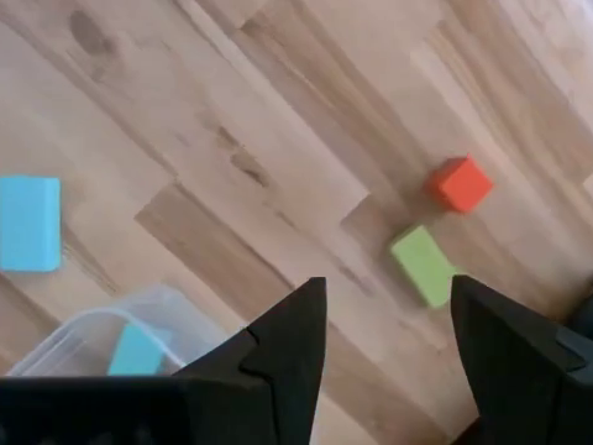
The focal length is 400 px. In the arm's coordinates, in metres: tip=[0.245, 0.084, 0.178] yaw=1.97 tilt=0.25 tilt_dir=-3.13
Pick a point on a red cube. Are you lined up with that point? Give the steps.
Red cube: pixel (460, 184)
Where the gripper would land: (347, 214)
Error right in the image ≈ 0.077 m
Error up in the image ≈ 0.022 m
Image right, in the arm's axes = (cos(yaw), sin(yaw)) = (cos(1.97), sin(1.97)) = (-0.389, 0.921)
Image up, in the arm's axes = (-sin(yaw), cos(yaw)) = (-0.921, -0.389)
Move = error right × image right + error up × image up = 0.077 × (-0.389, 0.921) + 0.022 × (-0.921, -0.389) = (-0.050, 0.062) m
New position = tip + move = (0.245, 0.084) + (-0.050, 0.062) = (0.195, 0.146) m
Distance to move = √((-0.050)² + 0.062²) = 0.080 m
Lined up (within 0.02 m)? 0.080 ≥ 0.02, so no
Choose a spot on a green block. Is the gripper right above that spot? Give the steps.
Green block: pixel (423, 265)
Where the gripper would land: (347, 214)
Error right in the image ≈ 0.056 m
Error up in the image ≈ -0.038 m
Image right, in the arm's axes = (cos(yaw), sin(yaw)) = (cos(1.97), sin(1.97)) = (-0.389, 0.921)
Image up, in the arm's axes = (-sin(yaw), cos(yaw)) = (-0.921, -0.389)
Move = error right × image right + error up × image up = 0.056 × (-0.389, 0.921) + (-0.038) × (-0.921, -0.389) = (0.013, 0.066) m
New position = tip + move = (0.245, 0.084) + (0.013, 0.066) = (0.258, 0.150) m
Distance to move = √(0.013² + 0.066²) = 0.067 m
Lined up (within 0.02 m)? 0.067 ≥ 0.02, so no
